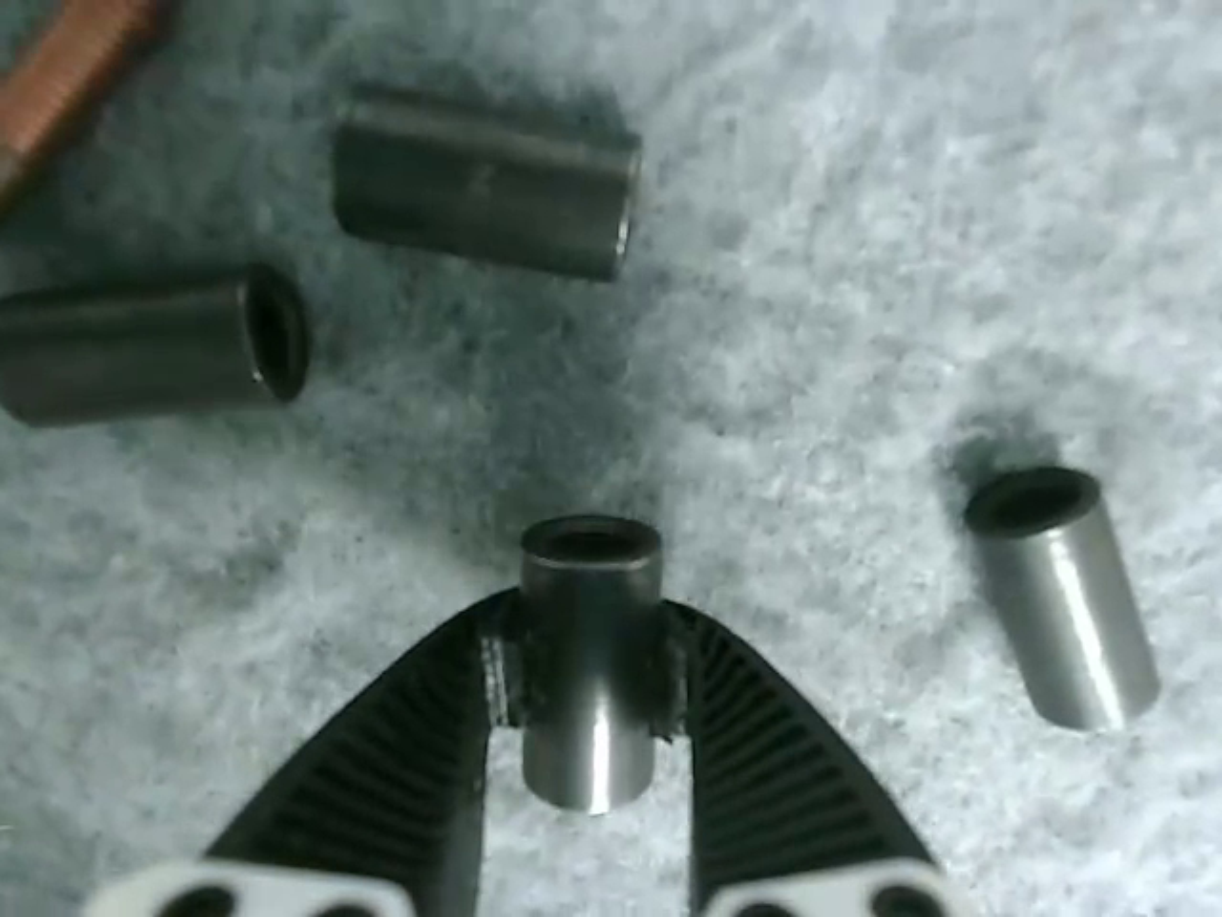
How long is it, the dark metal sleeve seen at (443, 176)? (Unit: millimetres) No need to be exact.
approximately 34 millimeters

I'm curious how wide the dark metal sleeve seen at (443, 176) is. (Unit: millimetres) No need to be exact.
approximately 17 millimeters

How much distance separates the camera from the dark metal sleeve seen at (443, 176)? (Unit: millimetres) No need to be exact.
approximately 97 millimeters

